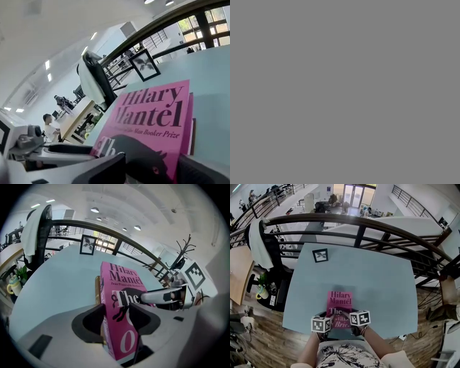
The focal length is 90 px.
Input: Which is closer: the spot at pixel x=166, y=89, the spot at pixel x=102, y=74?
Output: The spot at pixel x=166, y=89.
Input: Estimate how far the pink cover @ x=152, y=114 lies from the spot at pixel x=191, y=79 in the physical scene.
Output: 269 millimeters.
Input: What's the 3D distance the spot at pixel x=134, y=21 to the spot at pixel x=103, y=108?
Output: 5702 millimeters.
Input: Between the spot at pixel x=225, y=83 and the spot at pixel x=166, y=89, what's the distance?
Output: 215 millimeters.
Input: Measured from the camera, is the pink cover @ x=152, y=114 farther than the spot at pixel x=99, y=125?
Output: No.
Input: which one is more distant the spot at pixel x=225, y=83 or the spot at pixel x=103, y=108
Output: The spot at pixel x=103, y=108.
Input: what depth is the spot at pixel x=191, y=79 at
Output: 264 millimeters.
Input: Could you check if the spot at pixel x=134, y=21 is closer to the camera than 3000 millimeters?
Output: No.
